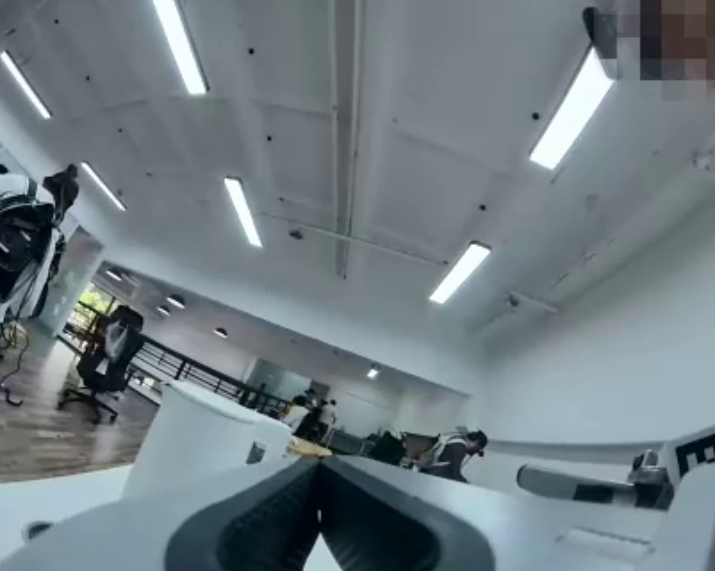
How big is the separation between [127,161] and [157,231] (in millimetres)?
1478

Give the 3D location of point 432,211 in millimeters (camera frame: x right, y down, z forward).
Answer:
(793, -786, 2857)

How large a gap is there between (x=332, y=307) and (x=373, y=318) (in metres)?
0.682

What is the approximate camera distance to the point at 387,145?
7.780ft

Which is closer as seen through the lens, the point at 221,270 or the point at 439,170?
the point at 439,170

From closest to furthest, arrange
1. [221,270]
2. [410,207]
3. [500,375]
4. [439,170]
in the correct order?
[439,170], [410,207], [500,375], [221,270]

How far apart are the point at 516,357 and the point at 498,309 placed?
0.707 metres

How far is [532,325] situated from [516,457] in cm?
171.0

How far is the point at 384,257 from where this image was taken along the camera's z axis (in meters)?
3.819

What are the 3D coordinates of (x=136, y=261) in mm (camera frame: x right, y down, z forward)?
(-4249, -616, 4222)

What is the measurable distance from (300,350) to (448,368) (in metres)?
2.973

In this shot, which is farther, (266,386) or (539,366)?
(266,386)

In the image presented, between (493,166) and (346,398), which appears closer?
(493,166)

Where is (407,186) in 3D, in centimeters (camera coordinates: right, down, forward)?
(51.0, -99.7, 270.6)

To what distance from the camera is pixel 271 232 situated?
4255mm

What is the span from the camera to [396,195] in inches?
111.92

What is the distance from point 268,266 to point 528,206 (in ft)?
12.479

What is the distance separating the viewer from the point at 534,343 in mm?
3225

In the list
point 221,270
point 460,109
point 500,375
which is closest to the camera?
point 460,109

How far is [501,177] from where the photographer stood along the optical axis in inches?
87.82

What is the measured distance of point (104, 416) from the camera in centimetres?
173.1

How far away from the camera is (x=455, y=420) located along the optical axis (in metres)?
4.023

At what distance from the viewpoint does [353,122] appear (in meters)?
2.121
